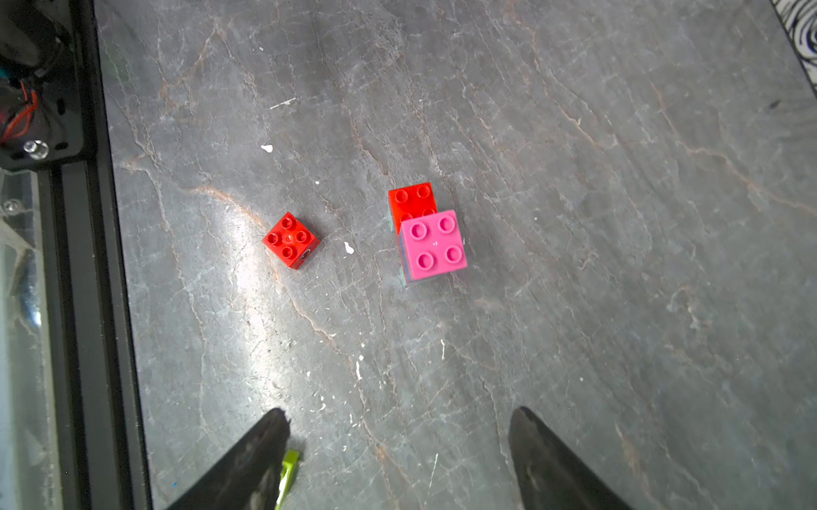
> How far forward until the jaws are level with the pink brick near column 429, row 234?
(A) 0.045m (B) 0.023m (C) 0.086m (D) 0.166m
C
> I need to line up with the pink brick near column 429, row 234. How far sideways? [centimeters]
Right: 1.5cm
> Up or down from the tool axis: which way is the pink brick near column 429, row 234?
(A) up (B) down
A
